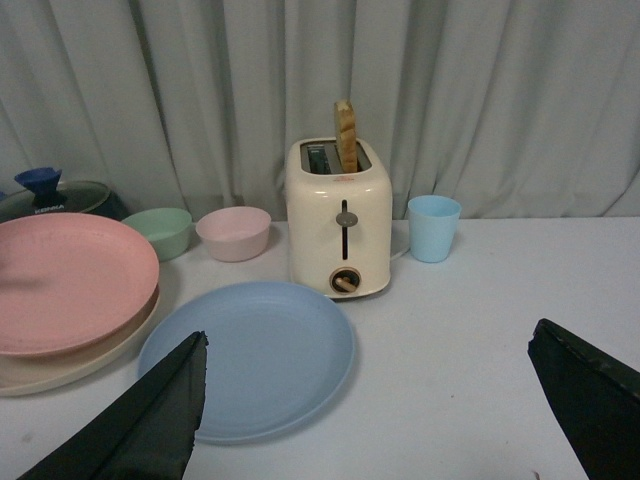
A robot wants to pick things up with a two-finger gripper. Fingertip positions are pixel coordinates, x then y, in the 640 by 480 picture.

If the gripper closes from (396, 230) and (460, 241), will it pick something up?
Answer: No

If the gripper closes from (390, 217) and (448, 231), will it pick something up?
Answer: No

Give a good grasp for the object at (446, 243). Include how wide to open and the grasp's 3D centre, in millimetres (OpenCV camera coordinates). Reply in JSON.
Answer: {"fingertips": [[401, 218], [463, 226]], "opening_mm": 90, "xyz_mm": [167, -33, 595]}

